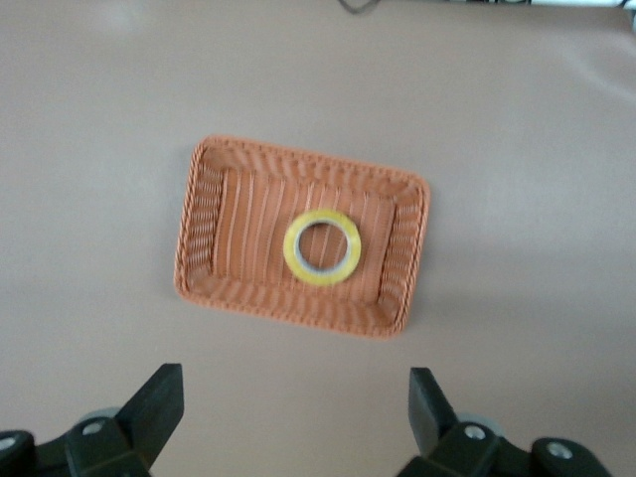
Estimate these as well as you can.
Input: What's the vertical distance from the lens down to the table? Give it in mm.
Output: 609 mm
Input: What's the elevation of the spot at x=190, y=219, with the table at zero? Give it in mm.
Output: 53 mm
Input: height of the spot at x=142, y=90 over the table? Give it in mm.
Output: 0 mm
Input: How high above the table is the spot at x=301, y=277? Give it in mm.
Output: 23 mm
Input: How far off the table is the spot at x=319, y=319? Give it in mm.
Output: 38 mm
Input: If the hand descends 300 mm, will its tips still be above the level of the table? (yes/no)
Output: Yes
